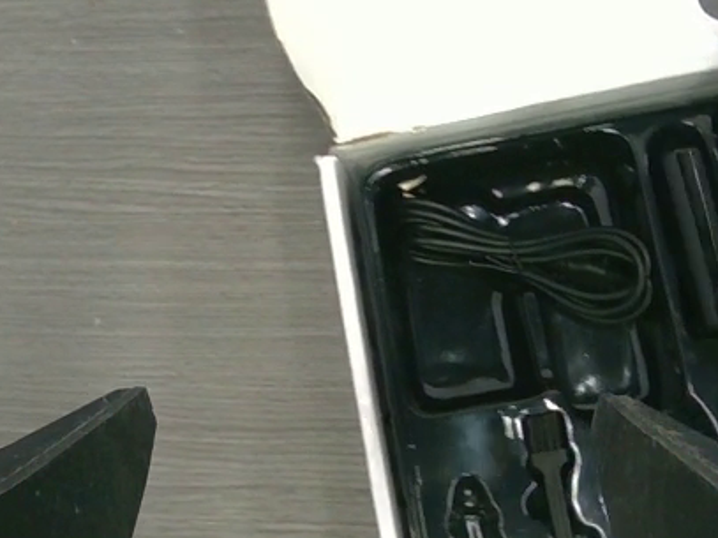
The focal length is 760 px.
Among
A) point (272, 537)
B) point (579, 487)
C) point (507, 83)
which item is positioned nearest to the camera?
point (579, 487)

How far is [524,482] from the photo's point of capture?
0.259 m

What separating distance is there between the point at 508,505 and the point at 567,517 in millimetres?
20

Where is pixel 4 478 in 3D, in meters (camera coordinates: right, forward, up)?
(-0.045, 0.096, -0.027)

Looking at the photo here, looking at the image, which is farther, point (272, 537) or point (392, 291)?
point (272, 537)

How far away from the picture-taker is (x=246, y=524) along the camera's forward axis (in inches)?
12.68

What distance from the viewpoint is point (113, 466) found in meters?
0.128

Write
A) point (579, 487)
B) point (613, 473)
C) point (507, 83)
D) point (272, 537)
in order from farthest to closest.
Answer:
point (272, 537) > point (507, 83) > point (579, 487) > point (613, 473)

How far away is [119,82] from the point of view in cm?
37.1

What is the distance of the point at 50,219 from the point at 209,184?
0.077 meters

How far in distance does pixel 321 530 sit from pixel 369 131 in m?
0.166

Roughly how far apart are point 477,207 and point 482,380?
0.225ft

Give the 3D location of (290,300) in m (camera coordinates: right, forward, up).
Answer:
(-0.030, 0.339, -0.015)

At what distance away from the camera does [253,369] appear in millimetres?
335

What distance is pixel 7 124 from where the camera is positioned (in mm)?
375

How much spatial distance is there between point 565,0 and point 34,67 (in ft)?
0.825

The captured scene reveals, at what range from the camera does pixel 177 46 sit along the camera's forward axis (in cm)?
37.1

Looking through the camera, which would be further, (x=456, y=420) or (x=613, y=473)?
(x=456, y=420)

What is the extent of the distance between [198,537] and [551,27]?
0.826 ft

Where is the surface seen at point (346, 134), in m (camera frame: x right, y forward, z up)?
(-0.004, 0.279, 0.048)

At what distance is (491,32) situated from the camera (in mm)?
288

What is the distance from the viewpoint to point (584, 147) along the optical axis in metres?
0.284

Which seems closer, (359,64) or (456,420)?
(456,420)
